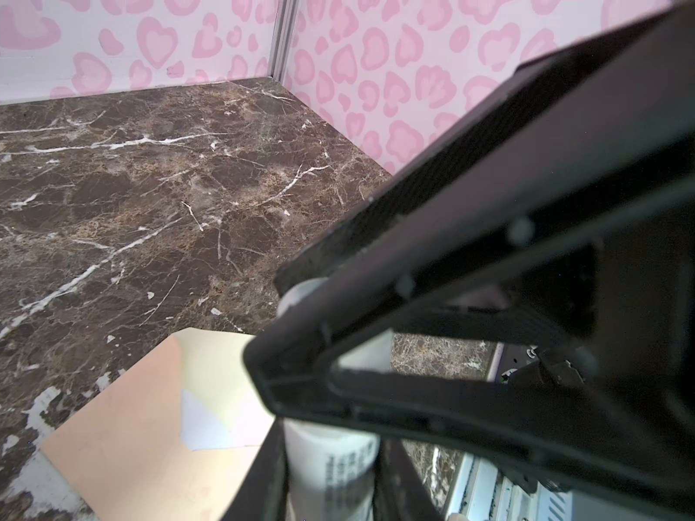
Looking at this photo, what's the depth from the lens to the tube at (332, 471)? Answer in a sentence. The depth is 65 mm.
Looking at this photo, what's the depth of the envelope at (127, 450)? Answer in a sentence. The depth is 219 mm.
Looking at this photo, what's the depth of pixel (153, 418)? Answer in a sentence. The depth is 237 mm.
